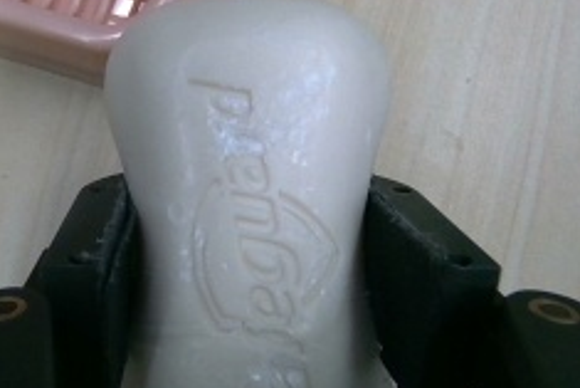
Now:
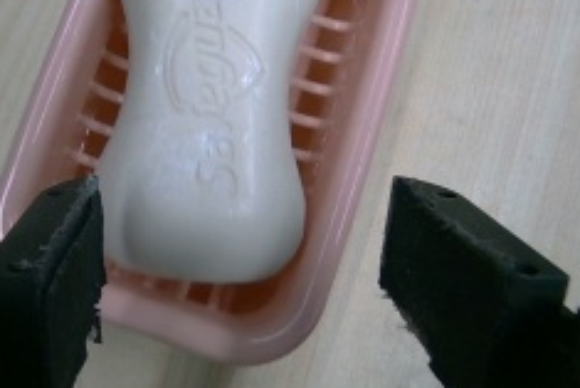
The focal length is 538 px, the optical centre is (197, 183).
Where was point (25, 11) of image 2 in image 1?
out of view
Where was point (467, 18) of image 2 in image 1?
out of view
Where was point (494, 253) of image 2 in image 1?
on the gripper
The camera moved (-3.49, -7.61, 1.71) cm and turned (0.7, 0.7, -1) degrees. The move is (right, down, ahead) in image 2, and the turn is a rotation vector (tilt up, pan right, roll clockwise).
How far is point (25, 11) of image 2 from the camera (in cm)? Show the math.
In image 1: out of view, so can't triangulate
Depth by eye ≈ 17.3 cm
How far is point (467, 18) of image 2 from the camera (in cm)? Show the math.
In image 1: out of view, so can't triangulate
Depth by eye ≈ 16.7 cm
